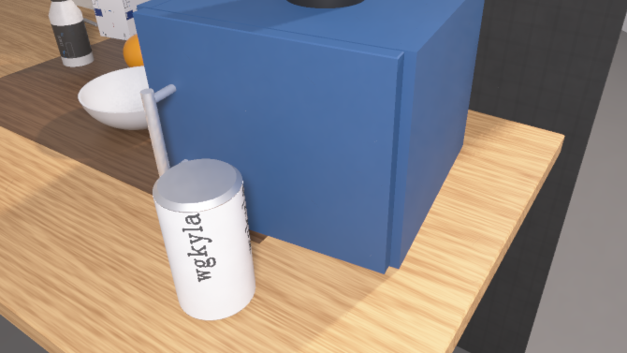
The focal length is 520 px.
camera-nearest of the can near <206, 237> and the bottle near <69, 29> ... can
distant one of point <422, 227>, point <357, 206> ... point <422, 227>
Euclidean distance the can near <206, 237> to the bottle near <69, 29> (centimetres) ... 63
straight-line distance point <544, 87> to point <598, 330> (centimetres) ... 87
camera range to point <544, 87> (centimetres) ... 93
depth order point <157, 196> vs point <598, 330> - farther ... point <598, 330>
